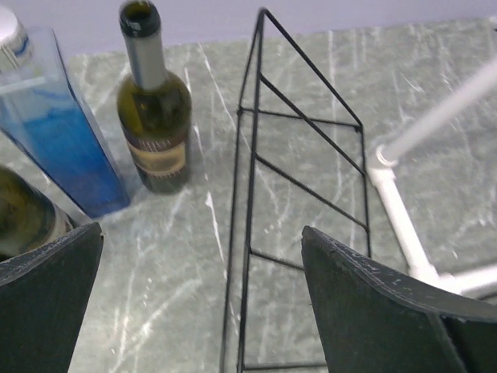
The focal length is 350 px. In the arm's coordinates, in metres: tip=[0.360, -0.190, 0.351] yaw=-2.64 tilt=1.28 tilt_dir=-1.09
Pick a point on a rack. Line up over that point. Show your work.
Rack: at (271, 259)
Spot straight below the gripper: (186, 303)
Error right in the image ≈ 0.114 m
Error up in the image ≈ 0.061 m
Image right, in the arm's axes = (cos(yaw), sin(yaw)) = (cos(-2.64), sin(-2.64)) = (-0.877, -0.481)
Image up, in the arm's axes = (-sin(yaw), cos(yaw)) = (0.481, -0.877)
Move = error right × image right + error up × image up = 0.114 × (-0.877, -0.481) + 0.061 × (0.481, -0.877) = (-0.071, -0.108) m
Goal = tip + move = (0.360, -0.190) + (-0.071, -0.108) = (0.289, -0.298) m
Length of the move = √((-0.071)² + (-0.108)²) = 0.129 m
Lined up already (within 0.02 m)? 0.129 ≥ 0.02, so no
